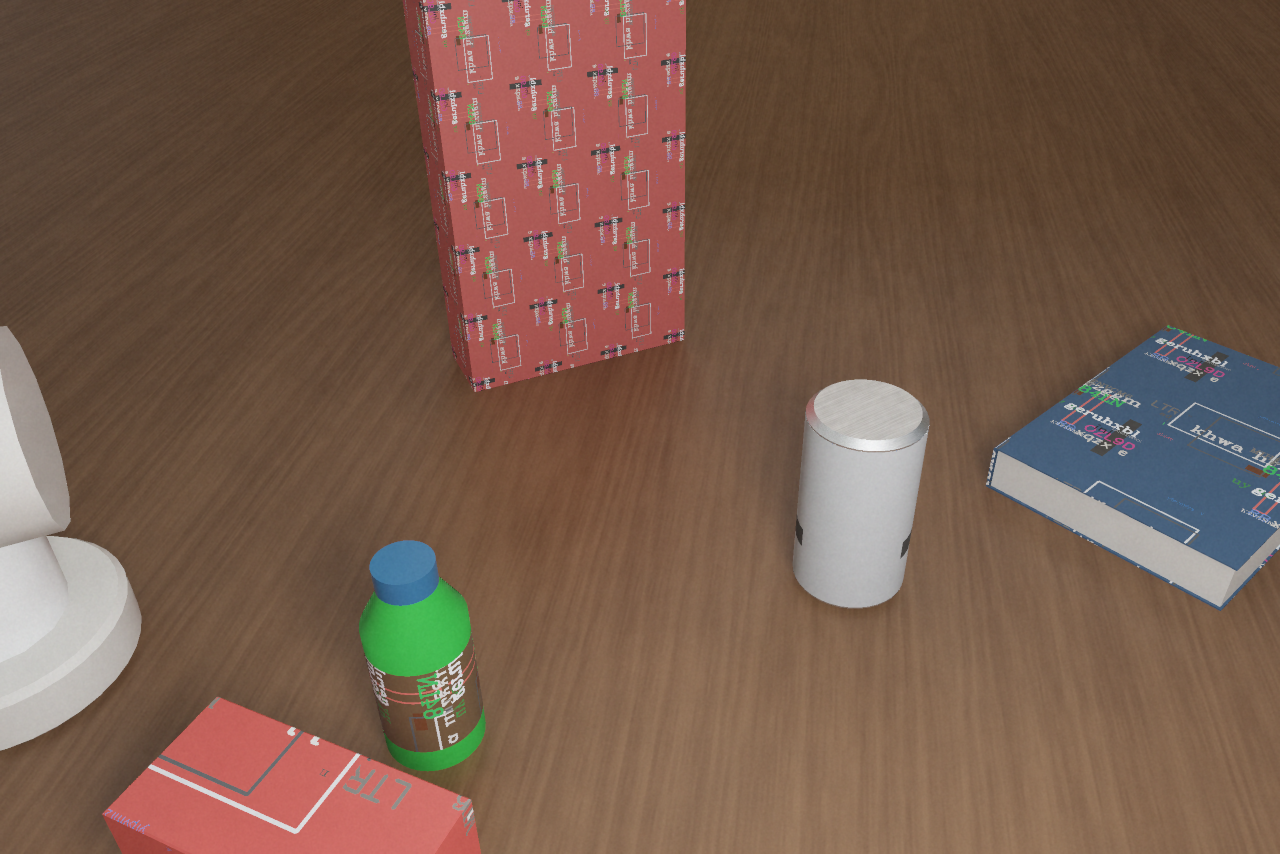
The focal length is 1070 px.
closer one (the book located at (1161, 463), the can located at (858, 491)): The can
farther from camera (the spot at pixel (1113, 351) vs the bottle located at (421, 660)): The spot at pixel (1113, 351)
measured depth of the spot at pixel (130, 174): 1193 millimetres
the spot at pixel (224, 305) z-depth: 942 millimetres
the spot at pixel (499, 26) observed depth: 681 millimetres
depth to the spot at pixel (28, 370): 568 millimetres
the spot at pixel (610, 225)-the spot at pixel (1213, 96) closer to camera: The spot at pixel (610, 225)
